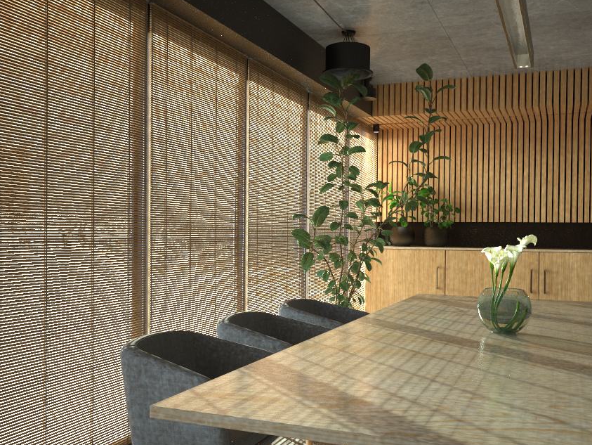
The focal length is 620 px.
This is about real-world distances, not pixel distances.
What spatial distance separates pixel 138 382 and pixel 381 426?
1517 mm

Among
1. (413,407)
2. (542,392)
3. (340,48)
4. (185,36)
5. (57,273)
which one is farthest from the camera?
(340,48)

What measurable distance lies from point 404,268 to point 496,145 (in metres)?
2.24

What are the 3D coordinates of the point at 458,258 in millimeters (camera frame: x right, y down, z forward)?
(2265, 498, 8583)

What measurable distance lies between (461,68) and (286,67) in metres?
2.65

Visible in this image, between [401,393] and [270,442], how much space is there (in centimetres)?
123

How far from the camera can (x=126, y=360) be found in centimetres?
294

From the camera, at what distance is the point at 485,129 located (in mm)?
9058

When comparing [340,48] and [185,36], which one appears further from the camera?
[340,48]

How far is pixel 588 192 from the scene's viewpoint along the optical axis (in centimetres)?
850

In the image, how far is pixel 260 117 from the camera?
5990 mm

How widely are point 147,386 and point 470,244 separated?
23.8 ft

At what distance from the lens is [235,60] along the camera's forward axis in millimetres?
5554

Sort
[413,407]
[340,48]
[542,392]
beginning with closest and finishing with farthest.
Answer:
[413,407] < [542,392] < [340,48]

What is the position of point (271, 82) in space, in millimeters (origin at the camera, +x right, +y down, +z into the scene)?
(-242, -1382, 6215)

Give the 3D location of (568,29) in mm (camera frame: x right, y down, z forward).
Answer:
(2695, -1902, 6135)

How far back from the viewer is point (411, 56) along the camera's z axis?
7.16 m

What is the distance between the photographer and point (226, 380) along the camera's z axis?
228 centimetres

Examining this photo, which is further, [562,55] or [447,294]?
[447,294]

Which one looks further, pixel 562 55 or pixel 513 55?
pixel 562 55

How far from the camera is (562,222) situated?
28.9 feet

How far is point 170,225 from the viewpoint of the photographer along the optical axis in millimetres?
4647

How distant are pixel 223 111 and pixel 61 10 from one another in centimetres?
187
